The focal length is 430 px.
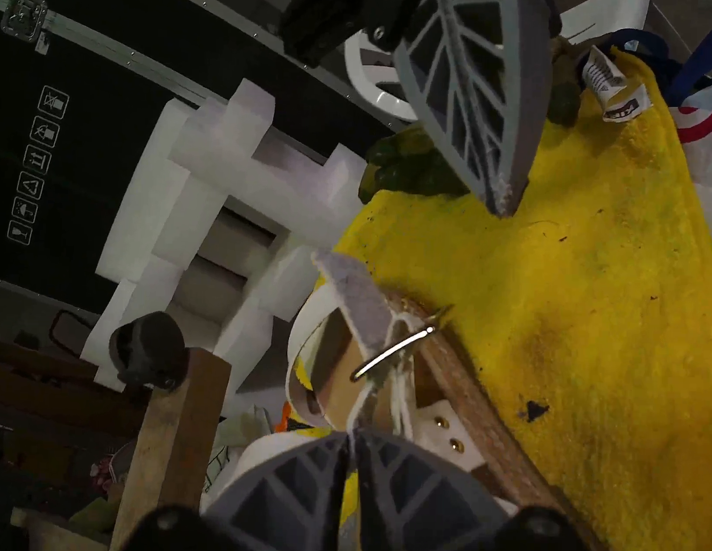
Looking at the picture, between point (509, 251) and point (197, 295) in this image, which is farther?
point (197, 295)

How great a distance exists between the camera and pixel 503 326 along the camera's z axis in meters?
0.182

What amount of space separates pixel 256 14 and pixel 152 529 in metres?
1.261

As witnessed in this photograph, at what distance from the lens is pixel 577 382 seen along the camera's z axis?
5.53 inches

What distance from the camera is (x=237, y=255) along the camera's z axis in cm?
120.3

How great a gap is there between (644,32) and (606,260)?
198mm

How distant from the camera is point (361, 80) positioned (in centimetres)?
104.3

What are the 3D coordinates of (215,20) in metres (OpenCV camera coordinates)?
(-0.319, -0.589, 0.952)

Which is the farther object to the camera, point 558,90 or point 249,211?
point 249,211

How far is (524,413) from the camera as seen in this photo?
155 millimetres

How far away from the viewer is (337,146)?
1.071 meters

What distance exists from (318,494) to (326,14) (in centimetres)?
17.0

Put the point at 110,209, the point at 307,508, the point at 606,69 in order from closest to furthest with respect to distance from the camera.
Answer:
the point at 307,508 → the point at 606,69 → the point at 110,209

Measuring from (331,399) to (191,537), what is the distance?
18.4 cm

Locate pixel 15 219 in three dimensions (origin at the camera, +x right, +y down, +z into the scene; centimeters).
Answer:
(-98.0, -17.9, 112.4)

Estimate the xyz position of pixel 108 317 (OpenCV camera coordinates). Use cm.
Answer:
(-62.5, 9.8, 102.8)

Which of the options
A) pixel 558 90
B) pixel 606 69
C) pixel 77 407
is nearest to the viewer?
pixel 606 69

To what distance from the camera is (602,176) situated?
19.6cm

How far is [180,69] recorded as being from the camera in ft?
3.272

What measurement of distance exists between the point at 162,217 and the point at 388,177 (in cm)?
93.0

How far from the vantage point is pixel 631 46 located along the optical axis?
0.244 meters

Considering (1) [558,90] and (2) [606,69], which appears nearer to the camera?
(2) [606,69]

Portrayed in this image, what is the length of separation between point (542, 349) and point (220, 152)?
2.486 ft
